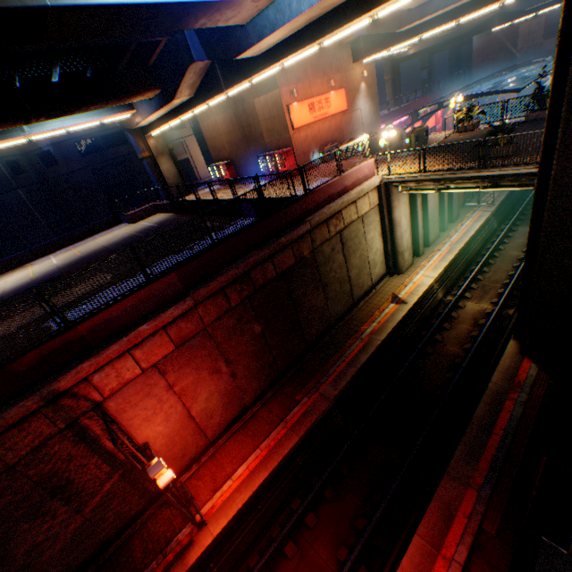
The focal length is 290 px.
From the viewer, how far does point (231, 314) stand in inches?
432

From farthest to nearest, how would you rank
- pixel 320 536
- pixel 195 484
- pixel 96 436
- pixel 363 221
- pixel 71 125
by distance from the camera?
pixel 71 125 > pixel 363 221 > pixel 195 484 > pixel 320 536 > pixel 96 436

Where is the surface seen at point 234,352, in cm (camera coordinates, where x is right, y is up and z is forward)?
(-206, -267, 1148)

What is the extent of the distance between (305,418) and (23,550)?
29.8 ft

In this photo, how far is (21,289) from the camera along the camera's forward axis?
661 inches

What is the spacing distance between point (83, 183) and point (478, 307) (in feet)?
133

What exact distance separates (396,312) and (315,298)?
4.68 meters

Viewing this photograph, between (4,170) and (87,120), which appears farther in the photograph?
(4,170)

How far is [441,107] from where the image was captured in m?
30.2

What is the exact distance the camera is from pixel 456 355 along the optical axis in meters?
13.6

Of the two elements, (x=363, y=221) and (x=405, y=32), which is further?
(x=405, y=32)

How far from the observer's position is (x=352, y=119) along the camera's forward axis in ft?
83.0

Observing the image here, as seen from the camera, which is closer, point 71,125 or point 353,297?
point 353,297

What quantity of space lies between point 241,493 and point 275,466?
140 centimetres

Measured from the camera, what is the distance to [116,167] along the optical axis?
35.4 meters

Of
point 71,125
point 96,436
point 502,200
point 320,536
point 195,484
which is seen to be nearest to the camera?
point 96,436

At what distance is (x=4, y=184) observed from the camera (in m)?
28.9

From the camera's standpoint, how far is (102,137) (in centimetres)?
3400

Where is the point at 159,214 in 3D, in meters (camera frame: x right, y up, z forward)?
(-11.38, 6.47, 25.73)

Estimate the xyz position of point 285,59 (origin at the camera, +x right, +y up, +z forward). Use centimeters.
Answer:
(-2, 996, 1258)

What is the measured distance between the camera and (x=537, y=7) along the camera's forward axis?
117 ft

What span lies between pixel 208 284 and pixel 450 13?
23.4 meters

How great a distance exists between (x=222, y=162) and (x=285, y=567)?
98.3ft
